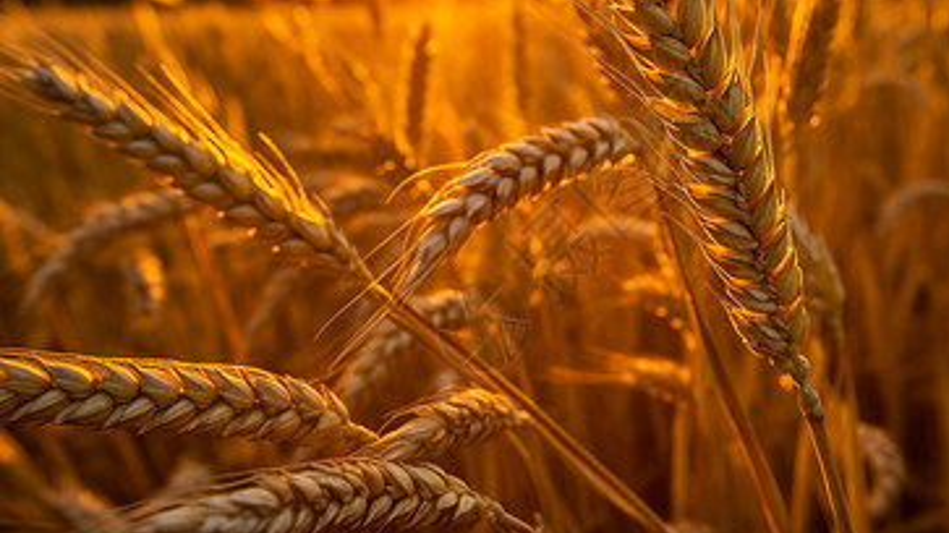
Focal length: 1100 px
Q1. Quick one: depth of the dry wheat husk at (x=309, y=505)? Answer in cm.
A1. 24.4 cm from the camera.

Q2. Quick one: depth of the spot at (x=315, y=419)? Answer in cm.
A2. 27.0 cm from the camera.

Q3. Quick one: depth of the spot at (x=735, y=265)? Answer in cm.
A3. 25.5 cm from the camera.

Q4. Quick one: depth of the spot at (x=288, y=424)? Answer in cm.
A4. 26.2 cm from the camera.

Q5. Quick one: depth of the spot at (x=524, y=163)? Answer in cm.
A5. 28.5 cm from the camera.

